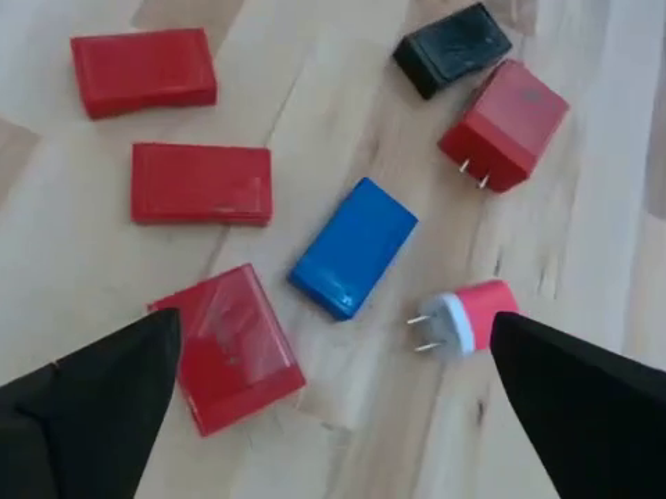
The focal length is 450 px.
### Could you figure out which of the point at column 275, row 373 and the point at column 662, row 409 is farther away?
The point at column 275, row 373

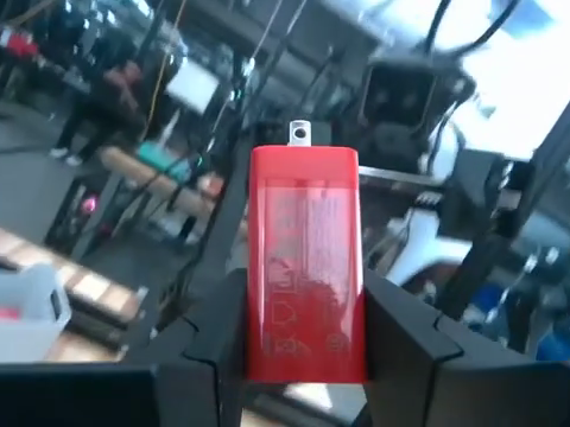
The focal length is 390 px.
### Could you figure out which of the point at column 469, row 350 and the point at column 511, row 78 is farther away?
The point at column 511, row 78

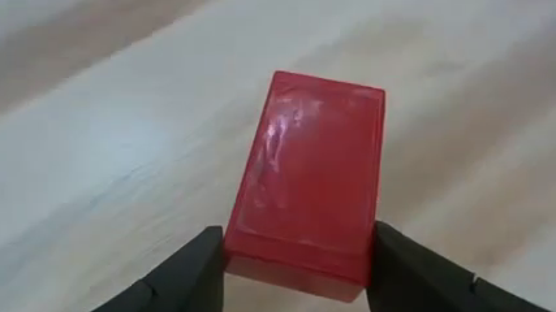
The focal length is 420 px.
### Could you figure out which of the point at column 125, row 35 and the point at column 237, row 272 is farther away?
The point at column 125, row 35

